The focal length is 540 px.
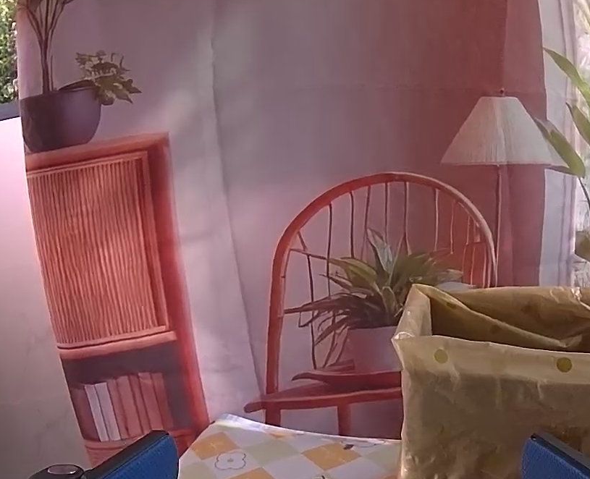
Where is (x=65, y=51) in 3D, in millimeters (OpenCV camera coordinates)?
(-318, -266, 672)

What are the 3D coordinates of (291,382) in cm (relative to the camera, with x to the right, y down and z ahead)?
(-0.8, 23.1, 85.9)

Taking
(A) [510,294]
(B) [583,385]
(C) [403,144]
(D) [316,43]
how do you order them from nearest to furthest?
(B) [583,385] → (A) [510,294] → (D) [316,43] → (C) [403,144]

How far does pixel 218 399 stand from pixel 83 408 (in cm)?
21.6

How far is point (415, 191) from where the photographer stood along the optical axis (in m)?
0.85

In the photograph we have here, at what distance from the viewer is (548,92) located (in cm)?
87.9

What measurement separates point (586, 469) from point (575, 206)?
98.4 cm

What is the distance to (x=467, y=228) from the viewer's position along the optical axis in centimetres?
88.6

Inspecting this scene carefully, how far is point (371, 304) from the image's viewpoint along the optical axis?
34.04 inches

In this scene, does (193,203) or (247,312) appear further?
(247,312)

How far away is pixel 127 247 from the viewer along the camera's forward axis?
2.418 ft

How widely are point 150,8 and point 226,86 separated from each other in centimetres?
16.0

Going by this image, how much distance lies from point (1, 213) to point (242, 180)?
22.57 inches

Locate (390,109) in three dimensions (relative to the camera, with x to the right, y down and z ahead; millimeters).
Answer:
(143, -203, 812)

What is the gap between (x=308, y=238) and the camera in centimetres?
81.7

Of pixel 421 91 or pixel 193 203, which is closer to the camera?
pixel 193 203

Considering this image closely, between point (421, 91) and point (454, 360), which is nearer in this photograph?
point (454, 360)

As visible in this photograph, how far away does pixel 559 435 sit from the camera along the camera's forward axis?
0.34 metres

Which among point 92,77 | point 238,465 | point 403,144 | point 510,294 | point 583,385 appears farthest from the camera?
point 403,144

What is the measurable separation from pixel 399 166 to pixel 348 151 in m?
0.09

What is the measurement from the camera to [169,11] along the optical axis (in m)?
0.70

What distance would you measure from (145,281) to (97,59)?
321 mm

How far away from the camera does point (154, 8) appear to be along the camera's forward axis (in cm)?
69.5
